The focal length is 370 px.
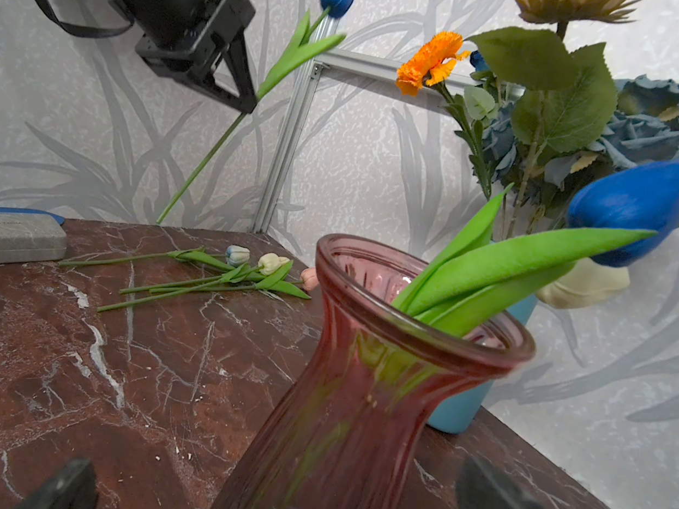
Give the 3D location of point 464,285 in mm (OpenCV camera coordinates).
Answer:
(53, 13, 175)

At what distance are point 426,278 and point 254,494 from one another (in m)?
0.138

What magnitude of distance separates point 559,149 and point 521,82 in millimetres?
70

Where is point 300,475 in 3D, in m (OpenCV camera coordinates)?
(-0.020, 0.100, 0.175)

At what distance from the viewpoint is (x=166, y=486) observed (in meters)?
0.253

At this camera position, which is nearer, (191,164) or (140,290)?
(140,290)

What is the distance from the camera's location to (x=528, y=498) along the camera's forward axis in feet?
0.275

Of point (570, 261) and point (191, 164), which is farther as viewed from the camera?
point (191, 164)

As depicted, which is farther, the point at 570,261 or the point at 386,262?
the point at 386,262

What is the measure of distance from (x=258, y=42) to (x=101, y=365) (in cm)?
65.9

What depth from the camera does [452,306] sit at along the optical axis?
18.1cm

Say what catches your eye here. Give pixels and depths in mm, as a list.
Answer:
- vase (357,387): 161 mm

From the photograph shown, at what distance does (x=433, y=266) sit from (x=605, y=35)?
0.548 m

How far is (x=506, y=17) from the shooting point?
0.639 m

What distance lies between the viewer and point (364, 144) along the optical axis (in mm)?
778

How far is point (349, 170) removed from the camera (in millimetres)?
796

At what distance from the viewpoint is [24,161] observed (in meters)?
0.515

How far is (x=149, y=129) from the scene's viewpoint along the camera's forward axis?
644 mm
